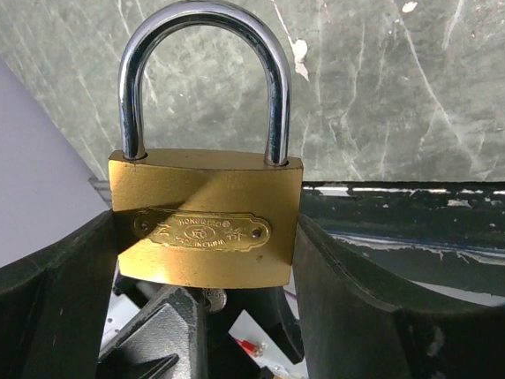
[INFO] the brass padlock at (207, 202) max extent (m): 0.099
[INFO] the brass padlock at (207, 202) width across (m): 0.055
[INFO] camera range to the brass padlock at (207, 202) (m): 0.130
